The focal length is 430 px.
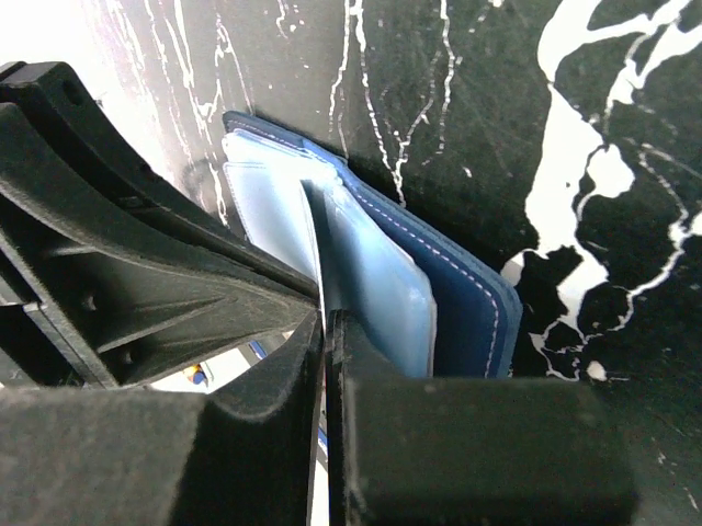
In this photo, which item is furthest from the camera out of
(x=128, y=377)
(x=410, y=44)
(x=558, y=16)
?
(x=128, y=377)

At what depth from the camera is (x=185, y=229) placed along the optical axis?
0.494 ft

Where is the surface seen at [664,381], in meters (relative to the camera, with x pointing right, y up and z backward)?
(0.058, -0.021, -0.080)

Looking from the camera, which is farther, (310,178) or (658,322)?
(310,178)

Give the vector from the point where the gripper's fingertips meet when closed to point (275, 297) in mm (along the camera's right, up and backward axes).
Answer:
(-20, 6, -8)

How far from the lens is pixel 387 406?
3.6cm

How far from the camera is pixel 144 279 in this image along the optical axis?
0.472 feet

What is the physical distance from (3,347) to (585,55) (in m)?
0.17

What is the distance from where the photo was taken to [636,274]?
0.08 m

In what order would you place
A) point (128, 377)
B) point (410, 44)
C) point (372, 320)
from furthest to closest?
point (128, 377), point (372, 320), point (410, 44)

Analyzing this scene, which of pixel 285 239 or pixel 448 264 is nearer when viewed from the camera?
pixel 448 264

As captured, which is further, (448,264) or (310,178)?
(310,178)

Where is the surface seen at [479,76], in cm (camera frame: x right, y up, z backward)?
(2.5, 3.8, -8.5)

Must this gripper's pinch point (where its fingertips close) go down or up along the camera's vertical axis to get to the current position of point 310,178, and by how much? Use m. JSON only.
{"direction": "up", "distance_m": 0.046}

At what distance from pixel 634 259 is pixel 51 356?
172 millimetres

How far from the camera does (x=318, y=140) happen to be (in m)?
0.14

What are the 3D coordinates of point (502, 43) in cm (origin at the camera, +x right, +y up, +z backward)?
(2.8, 4.1, -7.8)

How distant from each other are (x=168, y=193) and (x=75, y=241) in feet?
0.12

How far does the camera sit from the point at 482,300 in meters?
0.10

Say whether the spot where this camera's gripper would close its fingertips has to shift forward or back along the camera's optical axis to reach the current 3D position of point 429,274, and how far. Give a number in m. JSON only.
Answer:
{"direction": "back", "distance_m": 0.039}

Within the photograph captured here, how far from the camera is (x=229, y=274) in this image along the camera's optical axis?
5.80 inches

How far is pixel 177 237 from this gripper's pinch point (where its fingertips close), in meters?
0.06

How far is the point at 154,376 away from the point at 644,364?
0.504 feet

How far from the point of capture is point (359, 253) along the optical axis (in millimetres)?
126

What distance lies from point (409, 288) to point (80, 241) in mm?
91

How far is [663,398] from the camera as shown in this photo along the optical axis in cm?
8.1

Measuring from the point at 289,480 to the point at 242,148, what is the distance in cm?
13.8
